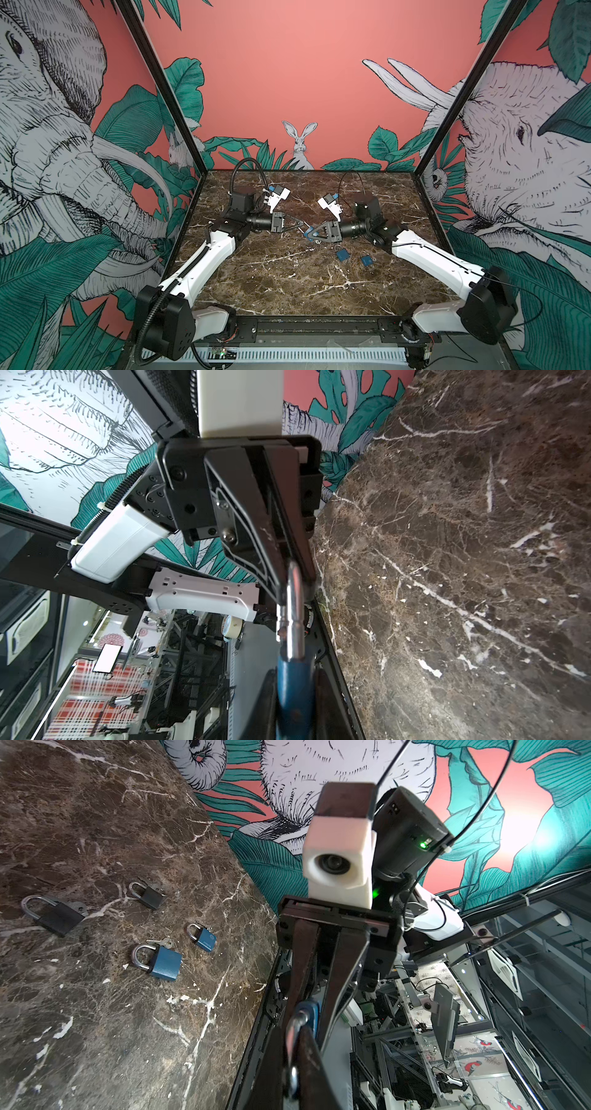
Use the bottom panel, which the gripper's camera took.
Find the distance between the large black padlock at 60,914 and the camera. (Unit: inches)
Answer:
Around 9.8 inches.
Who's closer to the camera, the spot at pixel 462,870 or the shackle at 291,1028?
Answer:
The shackle at 291,1028 is closer.
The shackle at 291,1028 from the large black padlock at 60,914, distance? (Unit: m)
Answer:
Looks like 0.324 metres.
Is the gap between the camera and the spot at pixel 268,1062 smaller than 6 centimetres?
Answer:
no
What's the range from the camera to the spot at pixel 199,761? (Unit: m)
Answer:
It's about 0.645 metres away.
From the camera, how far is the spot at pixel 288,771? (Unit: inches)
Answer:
It's about 24.2 inches away.
